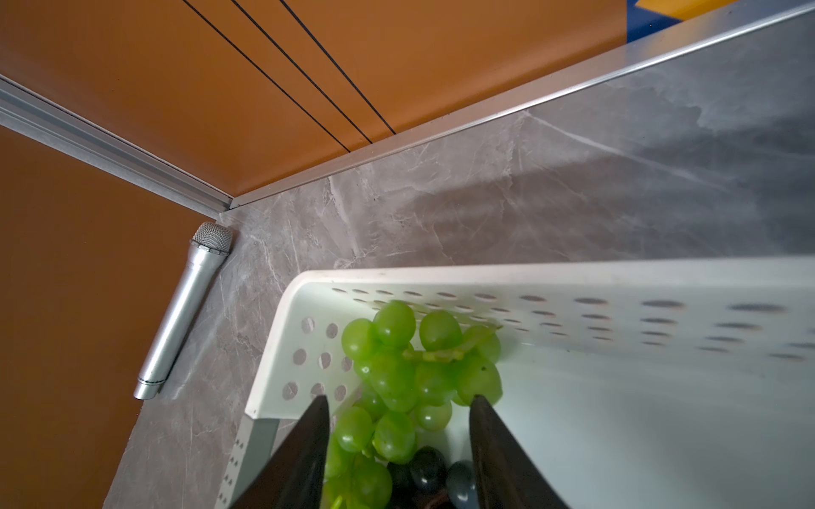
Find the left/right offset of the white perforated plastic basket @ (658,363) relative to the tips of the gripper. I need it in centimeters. Right 10.4 centimeters
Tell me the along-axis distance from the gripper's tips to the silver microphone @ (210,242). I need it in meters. 0.286 meters
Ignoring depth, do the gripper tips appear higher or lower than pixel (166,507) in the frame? Higher
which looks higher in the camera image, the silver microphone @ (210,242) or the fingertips The silver microphone @ (210,242)
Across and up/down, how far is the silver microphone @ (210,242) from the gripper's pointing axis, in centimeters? Left 25.8 centimeters; down 7.9 centimeters
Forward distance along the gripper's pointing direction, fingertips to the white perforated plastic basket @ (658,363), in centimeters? 2.2 centimeters
